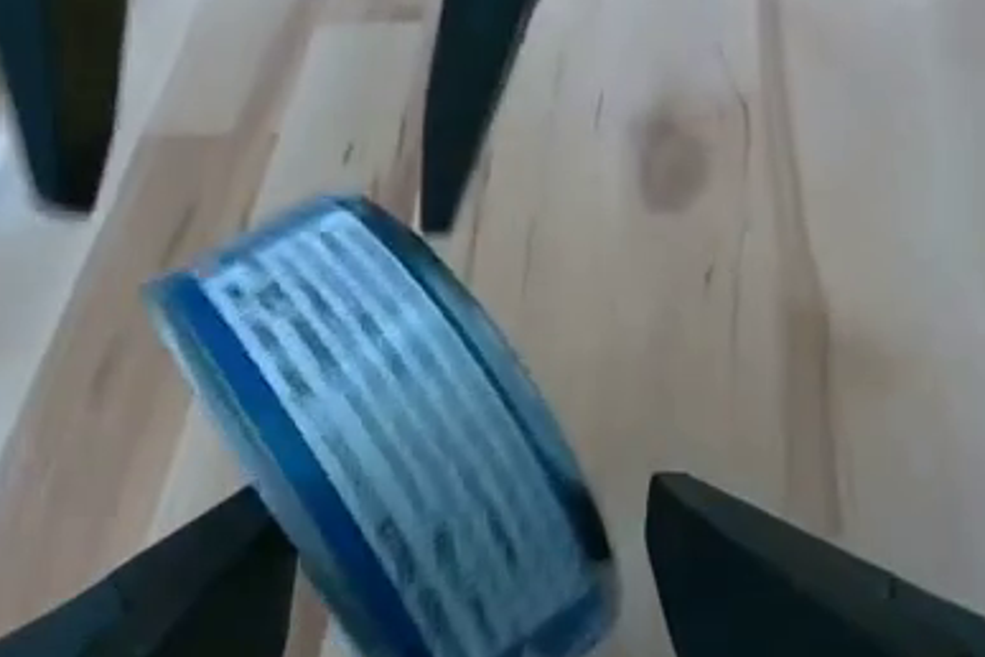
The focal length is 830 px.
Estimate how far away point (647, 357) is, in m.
0.183
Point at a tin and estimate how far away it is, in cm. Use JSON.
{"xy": [380, 480], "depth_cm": 9.0}
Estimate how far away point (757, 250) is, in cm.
19.3
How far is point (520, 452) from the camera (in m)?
0.094
